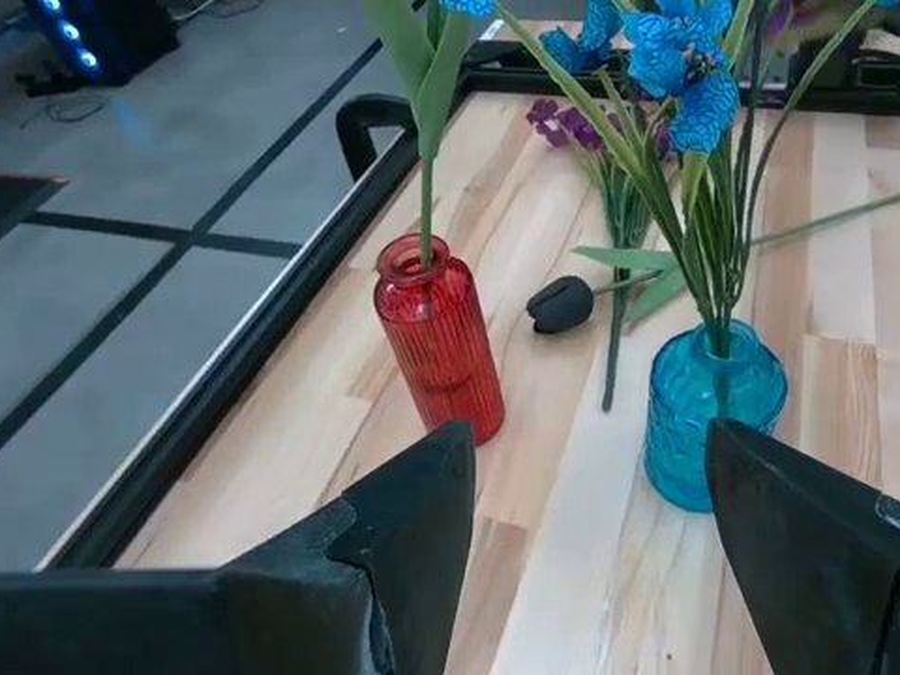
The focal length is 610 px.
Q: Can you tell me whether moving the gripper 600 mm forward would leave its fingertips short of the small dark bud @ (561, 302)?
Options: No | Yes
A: No
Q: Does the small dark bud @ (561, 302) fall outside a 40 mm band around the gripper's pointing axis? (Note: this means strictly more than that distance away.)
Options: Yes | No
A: Yes
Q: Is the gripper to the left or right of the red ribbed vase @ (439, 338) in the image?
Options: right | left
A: right
